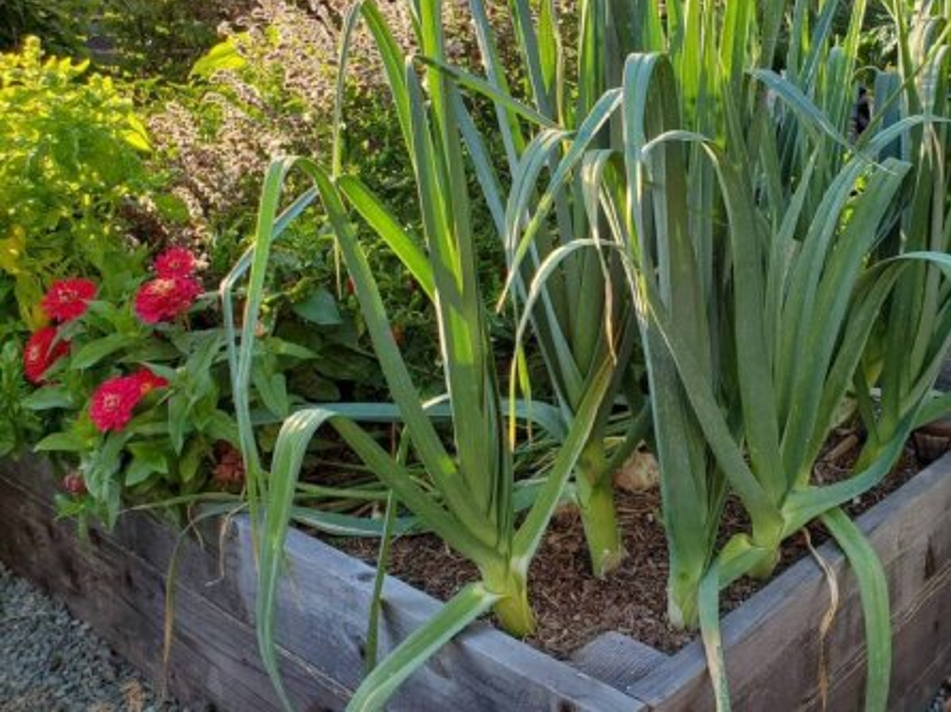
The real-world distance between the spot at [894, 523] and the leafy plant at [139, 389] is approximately 4.0 ft.
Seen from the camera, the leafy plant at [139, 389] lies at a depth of 8.2 ft.
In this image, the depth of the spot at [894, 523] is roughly 7.9 ft.
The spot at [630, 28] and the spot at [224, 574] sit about 3.5 ft from each other.
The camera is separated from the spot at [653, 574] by 7.8 ft.
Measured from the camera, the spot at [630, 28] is 7.4 ft away.
